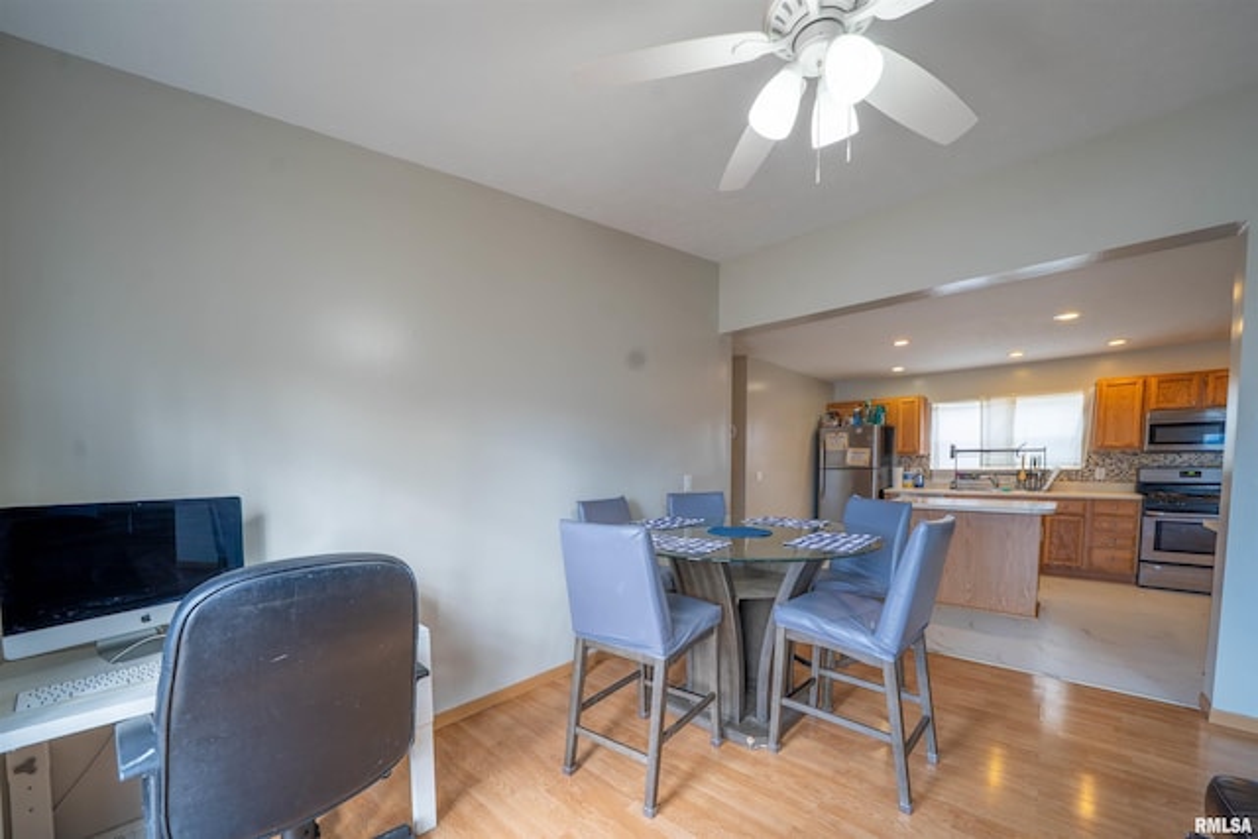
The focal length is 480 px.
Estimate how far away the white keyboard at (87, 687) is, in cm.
123.8
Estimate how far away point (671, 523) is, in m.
2.658
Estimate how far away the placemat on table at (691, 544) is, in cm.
205.7
